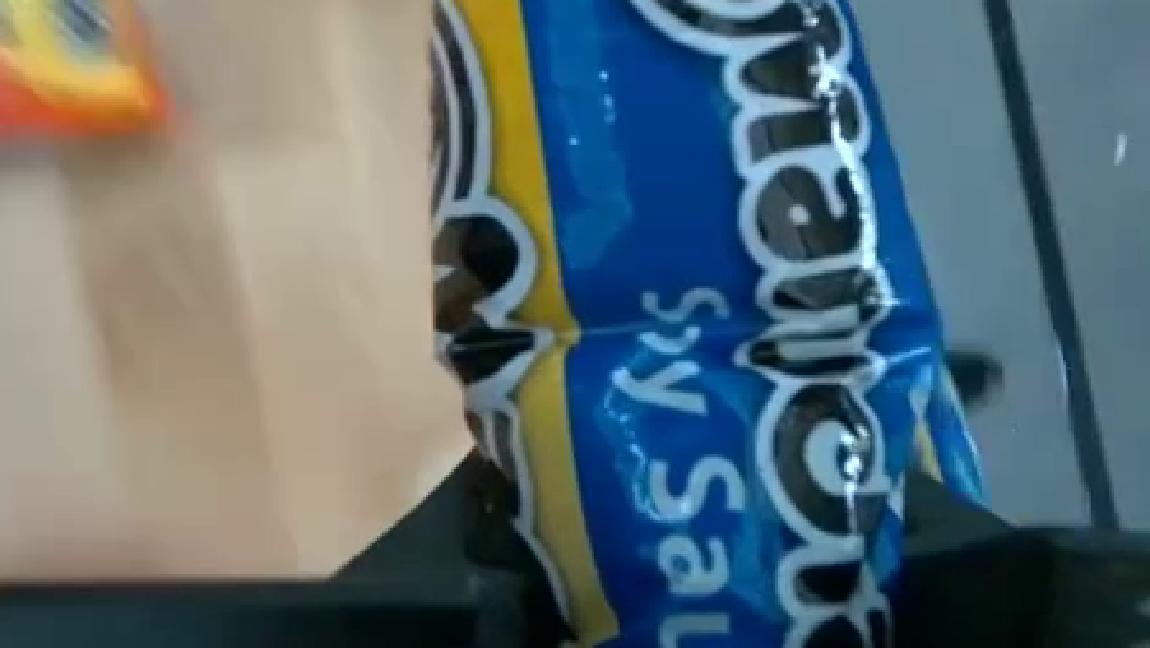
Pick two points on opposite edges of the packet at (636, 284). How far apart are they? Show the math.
Physical size: about 4.0 cm
Endpoints: (439, 337), (907, 212)
Size in pixels = sqrt((907 - 439)^2 + (337 - 212)^2) = 484 px
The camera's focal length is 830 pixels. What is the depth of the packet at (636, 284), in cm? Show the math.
Distance = focal length * physical size / size in pixels = 830 * 4.0 / 484 = 6.9 cm
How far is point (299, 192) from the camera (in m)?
0.296
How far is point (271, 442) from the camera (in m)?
0.288
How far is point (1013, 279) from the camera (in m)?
1.567
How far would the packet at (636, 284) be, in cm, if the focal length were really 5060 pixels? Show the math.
Distance = focal length * physical size / size in pixels = 5060 * 4.0 / 484 = 41.8 cm
